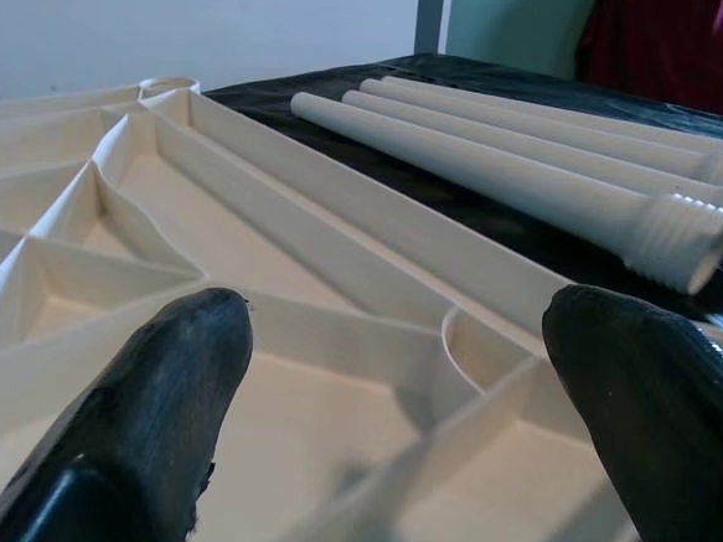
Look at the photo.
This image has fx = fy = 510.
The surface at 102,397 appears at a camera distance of 6 cm.
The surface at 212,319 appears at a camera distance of 8 cm.
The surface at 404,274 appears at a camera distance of 21 cm.
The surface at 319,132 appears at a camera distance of 45 cm.
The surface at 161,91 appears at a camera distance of 44 cm.
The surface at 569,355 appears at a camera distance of 9 cm.
